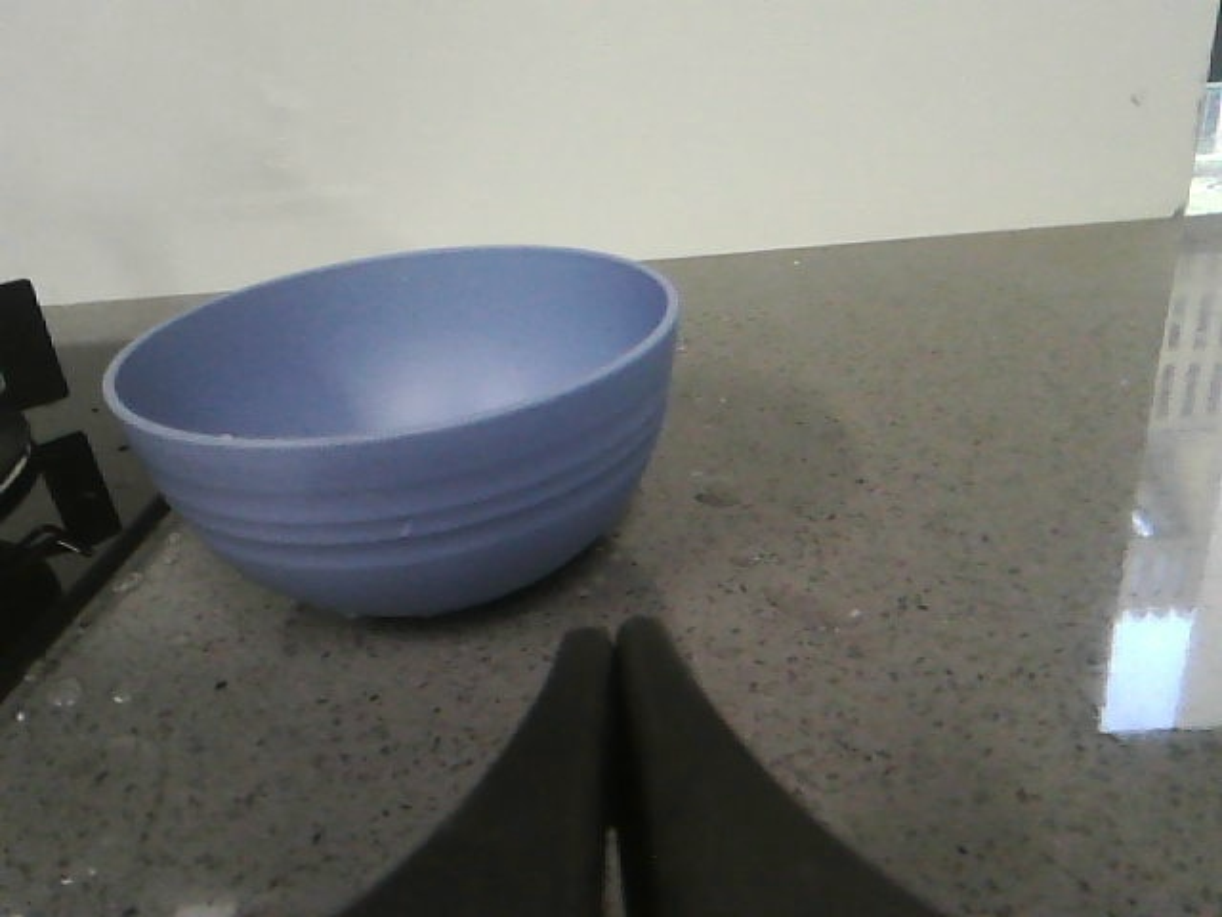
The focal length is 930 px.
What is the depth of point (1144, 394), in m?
0.34
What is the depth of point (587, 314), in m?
0.30
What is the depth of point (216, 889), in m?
0.18
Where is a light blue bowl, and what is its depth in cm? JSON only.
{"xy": [411, 430], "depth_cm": 18.7}
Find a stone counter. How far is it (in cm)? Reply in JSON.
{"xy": [915, 480], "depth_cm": 29.6}
